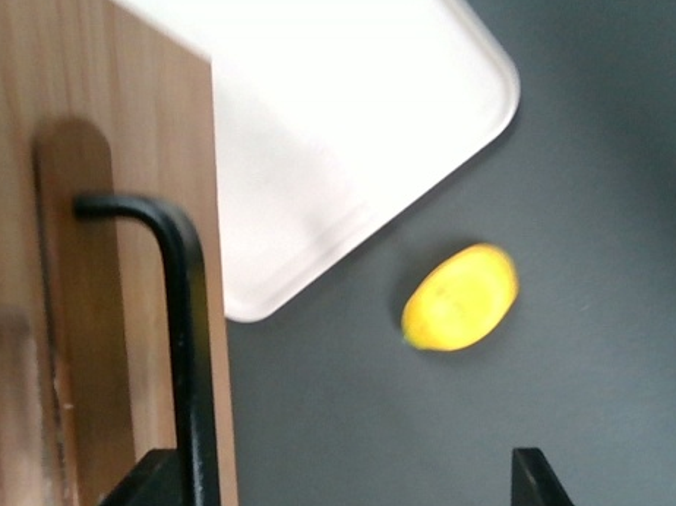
<question>If the camera moved only as far as the handle is away, would it still fall short of the lemon?</question>
<answer>yes</answer>
<question>Moving the handle which way, left or right, would make it more off-centre in the picture?</question>
<answer>left</answer>
<question>Assuming the lemon and the handle were identical in real size, which would cover more pixels, the lemon or the handle?</question>
<answer>the handle</answer>
<question>Passing an item from the spot of the lemon to the spot of the handle, which image direction does it move: right or left?</question>
<answer>left</answer>
<question>After turning the picture upside down, would the lemon end up nearer the bottom edge than the handle?</question>
<answer>yes</answer>
<question>For the lemon to come late in a sideways sweep across the picture, which side should the sweep start on, right or left?</question>
<answer>left</answer>
